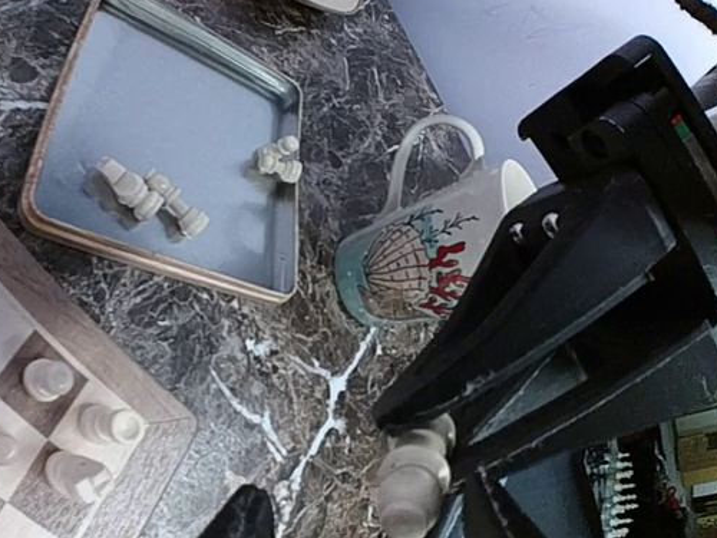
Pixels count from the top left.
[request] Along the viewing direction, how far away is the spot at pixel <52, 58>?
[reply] 21 centimetres
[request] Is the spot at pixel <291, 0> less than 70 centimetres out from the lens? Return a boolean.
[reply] true
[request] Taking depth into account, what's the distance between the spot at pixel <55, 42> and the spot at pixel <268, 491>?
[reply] 28 centimetres
